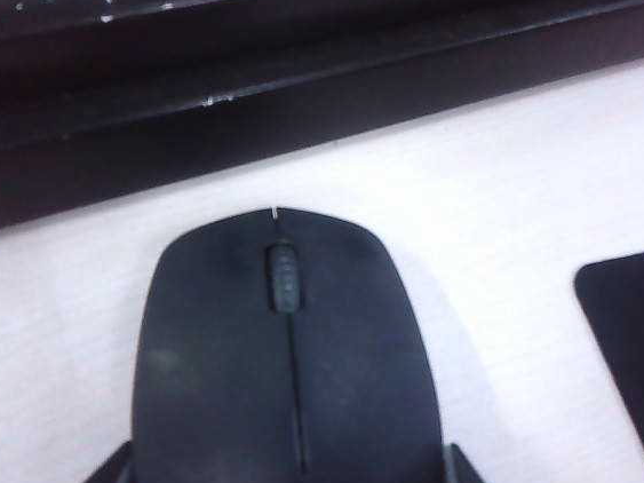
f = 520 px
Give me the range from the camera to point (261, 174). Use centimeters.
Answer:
15.1 cm
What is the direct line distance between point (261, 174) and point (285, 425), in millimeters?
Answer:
80 mm
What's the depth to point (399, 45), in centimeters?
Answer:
14.0 cm
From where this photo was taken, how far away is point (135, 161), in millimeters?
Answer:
132 mm
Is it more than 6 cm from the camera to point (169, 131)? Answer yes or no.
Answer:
Yes
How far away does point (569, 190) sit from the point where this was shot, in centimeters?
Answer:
16.2 cm
